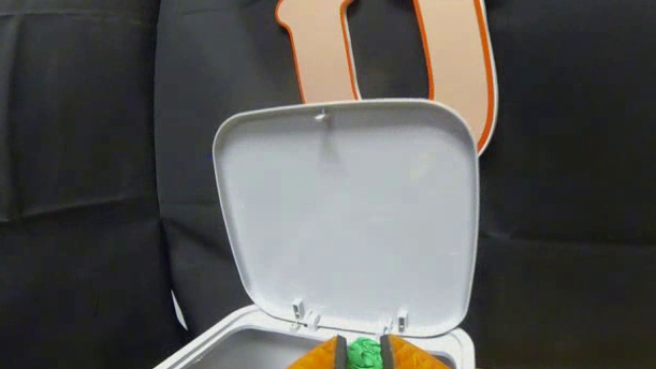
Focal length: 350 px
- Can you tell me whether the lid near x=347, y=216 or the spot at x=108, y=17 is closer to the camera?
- the lid near x=347, y=216
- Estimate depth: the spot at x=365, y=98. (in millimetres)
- approximately 433 mm
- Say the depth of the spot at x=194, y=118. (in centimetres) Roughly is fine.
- approximately 62 cm
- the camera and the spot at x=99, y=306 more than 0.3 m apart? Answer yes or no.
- yes
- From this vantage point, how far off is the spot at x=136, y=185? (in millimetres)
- approximately 624 mm
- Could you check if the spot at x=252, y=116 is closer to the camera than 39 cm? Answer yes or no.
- yes
